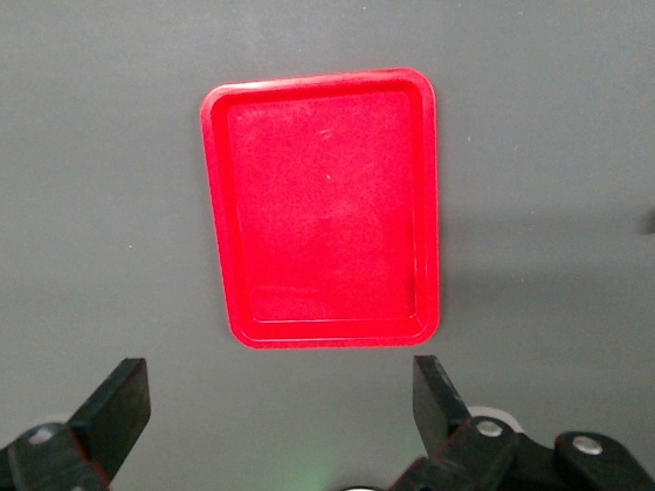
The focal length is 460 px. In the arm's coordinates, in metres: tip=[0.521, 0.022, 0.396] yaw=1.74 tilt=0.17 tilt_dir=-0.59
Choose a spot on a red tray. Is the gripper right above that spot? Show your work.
Red tray: pixel (221, 222)
Spot straight below the gripper: (342, 196)
Offset right in the image ≈ -0.149 m
Offset up in the image ≈ -0.030 m
Image right, in the arm's axes = (cos(yaw), sin(yaw)) = (cos(1.74), sin(1.74)) = (-0.168, 0.986)
Image up, in the arm's axes = (-sin(yaw), cos(yaw)) = (-0.986, -0.168)
Move = offset right * image right + offset up * image up = -0.149 * (-0.168, 0.986) + (-0.030) * (-0.986, -0.168) = (0.055, -0.142) m
Target = tip + move = (0.521, 0.022) + (0.055, -0.142) = (0.576, -0.120) m
Distance to move = sqrt(0.055^2 + (-0.142)^2) = 0.152 m
Lined up (within 0.02 m)? 0.152 >= 0.02, so no
